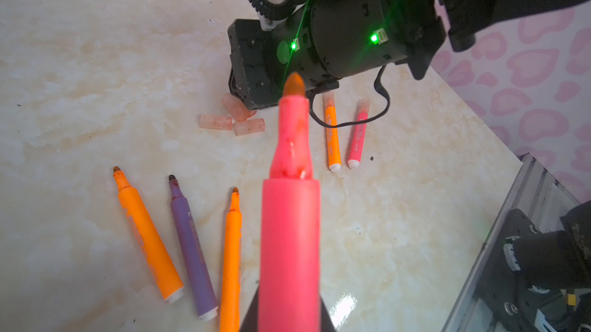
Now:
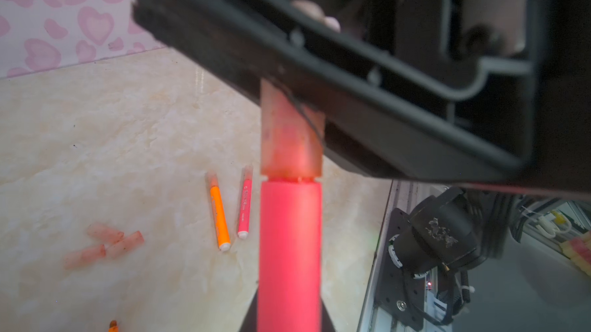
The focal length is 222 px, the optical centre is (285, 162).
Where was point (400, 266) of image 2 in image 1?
[516, 269]
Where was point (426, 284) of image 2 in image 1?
[541, 303]
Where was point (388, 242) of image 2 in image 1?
[503, 239]
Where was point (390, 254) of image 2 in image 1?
[504, 252]
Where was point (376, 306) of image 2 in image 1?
[476, 296]
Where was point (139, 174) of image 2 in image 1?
hidden
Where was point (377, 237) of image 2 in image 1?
[489, 228]
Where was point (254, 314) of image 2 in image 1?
on the gripper
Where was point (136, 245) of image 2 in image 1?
[258, 131]
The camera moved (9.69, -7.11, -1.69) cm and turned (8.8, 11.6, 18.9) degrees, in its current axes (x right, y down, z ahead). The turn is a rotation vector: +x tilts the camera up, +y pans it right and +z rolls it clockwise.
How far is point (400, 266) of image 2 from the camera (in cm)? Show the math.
In image 1: (516, 269)
Lens distortion: small, but non-square pixels can throw off triangulation
Depth by eye ≈ 35.9 cm
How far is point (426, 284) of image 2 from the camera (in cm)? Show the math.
In image 1: (541, 303)
Lens distortion: small, but non-square pixels can throw off triangulation
Depth by eye ≈ 36.4 cm
